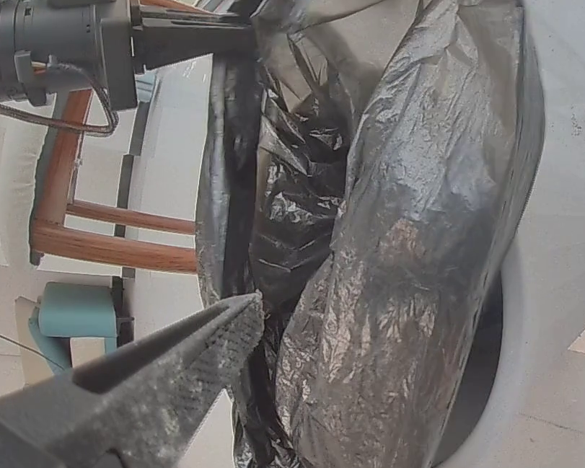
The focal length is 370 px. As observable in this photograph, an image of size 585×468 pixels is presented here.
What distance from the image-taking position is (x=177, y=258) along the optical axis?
42.5 cm

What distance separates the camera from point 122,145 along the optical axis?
2.770 m

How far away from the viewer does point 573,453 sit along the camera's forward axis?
29.0cm

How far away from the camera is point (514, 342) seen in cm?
11.4

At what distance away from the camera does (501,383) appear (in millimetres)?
119

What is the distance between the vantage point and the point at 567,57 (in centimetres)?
26.9

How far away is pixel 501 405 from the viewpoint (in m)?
0.121

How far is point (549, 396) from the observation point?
314 millimetres
